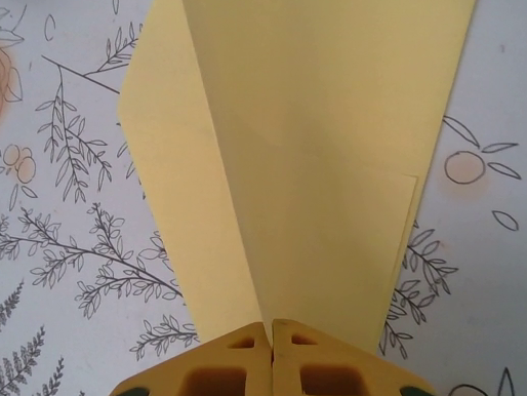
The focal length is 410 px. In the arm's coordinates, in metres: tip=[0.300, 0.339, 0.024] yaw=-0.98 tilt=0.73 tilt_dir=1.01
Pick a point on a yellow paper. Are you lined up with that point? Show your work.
Yellow paper: pixel (321, 54)
Where the gripper would land, going straight down: (285, 336)
Offset right in the image: about 0.013 m
Offset up in the image: about 0.073 m
Image right, in the arm's axes = (cos(yaw), sin(yaw)) = (cos(-0.98), sin(-0.98)) = (0.557, -0.830)
Image up, in the arm's axes = (-sin(yaw), cos(yaw)) = (0.830, 0.557)
Move = offset right * image right + offset up * image up = 0.013 * (0.557, -0.830) + 0.073 * (0.830, 0.557) = (0.068, 0.030) m
Goal = tip + move = (0.300, 0.339) + (0.068, 0.030) = (0.368, 0.369) m
Distance to move = sqrt(0.068^2 + 0.030^2) = 0.074 m
Lined up (within 0.02 m)? 0.074 >= 0.02, so no
